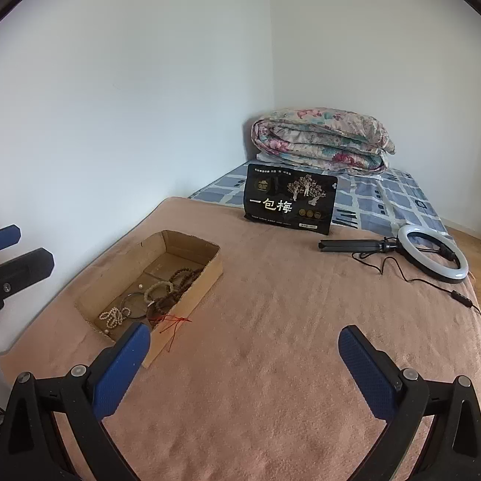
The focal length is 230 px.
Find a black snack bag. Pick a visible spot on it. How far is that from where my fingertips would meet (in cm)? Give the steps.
Where the fingertips would meet: pixel (243, 319), depth ≈ 12.9 cm
Black snack bag: pixel (282, 196), depth ≈ 56.3 cm
Ahead = object depth - fingertip depth = 56.3 - 12.9 = 43.4 cm
Right of the fingertips ≈ 10.3 cm
Down from the fingertips ≈ -19.2 cm
Distance = sqrt(ahead^2 + right^2 + down^2) = sqrt(43.4^2 + 10.3^2 + (-19.2)^2) = 48.6 cm
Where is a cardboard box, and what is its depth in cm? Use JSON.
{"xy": [167, 251], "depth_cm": 51.7}
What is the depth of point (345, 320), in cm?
35.4
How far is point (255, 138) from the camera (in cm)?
108.2
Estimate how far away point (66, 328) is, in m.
0.345
